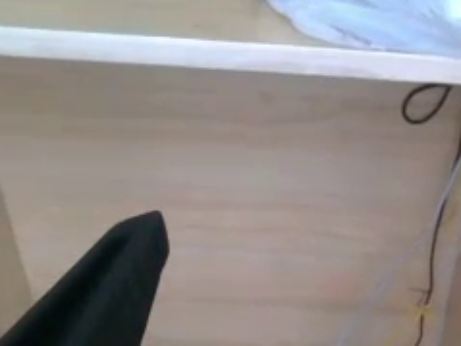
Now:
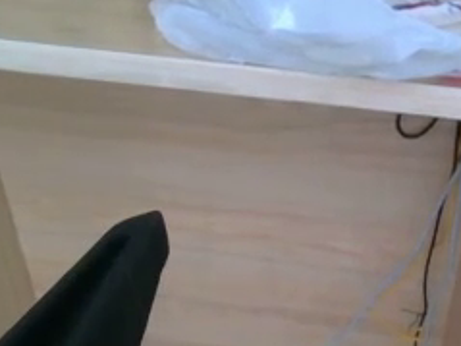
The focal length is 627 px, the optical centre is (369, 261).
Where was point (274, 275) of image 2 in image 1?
[285, 266]
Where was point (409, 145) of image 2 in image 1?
[415, 131]
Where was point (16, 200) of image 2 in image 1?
[17, 209]
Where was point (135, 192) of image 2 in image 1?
[145, 193]
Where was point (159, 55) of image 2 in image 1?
[303, 45]
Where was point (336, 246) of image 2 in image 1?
[346, 232]
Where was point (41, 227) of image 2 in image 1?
[44, 235]
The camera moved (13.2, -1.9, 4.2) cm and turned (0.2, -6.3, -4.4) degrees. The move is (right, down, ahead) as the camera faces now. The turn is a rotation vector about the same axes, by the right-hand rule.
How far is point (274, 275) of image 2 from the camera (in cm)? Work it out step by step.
Match in image 1: (285, 266)
Lens distortion: small
With the camera's turn undone = (285, 266) rotated by (-0.2, 6.3, 4.4) degrees = (354, 264)
Shift in x = 354 − 274 = 80 px
Pixels from centre = 354 − 369 = -15 px
Depth = (focal length × move right − pixels from centre × move ahead) ÷ shift = (627 × 13.2 − (-15) × 4.2) ÷ 80 = (8276.4 − (-63)) ÷ 80 = 8339.4 ÷ 80 = 104.2 cm
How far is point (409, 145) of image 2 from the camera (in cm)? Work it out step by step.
Match in image 1: (415, 131)
Lens distortion: small
With the camera's turn undone = (415, 131) rotated by (-0.2, 6.3, 4.4) degrees = (495, 138)
Shift in x = 495 − 409 = 86 px
Pixels from centre = 495 − 369 = 126 px
Depth = (focal length × move right − pixels from centre × move ahead) ÷ shift = (627 × 13.2 − 126 × 4.2) ÷ 86 = (8276.4 − 529.2) ÷ 86 = 7747.2 ÷ 86 = 90.1 cm
